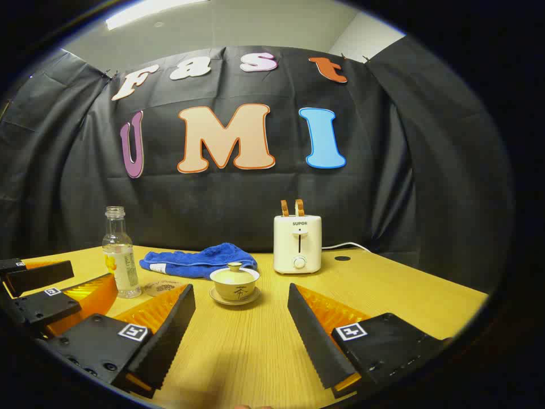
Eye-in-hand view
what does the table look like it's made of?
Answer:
wood, by the look of it
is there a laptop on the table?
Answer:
no, there isn't
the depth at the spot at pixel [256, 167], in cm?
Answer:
65.3 cm
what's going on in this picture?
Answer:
robot gripper fingers reach over a yellowish wooden table holding a bottle, a blue cloth, a lidded cup on a saucer and a white toaster, with colorful letters on a black curtain behind.
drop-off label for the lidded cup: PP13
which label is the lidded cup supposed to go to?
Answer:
PP13
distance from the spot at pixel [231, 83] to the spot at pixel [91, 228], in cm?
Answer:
112.4 cm
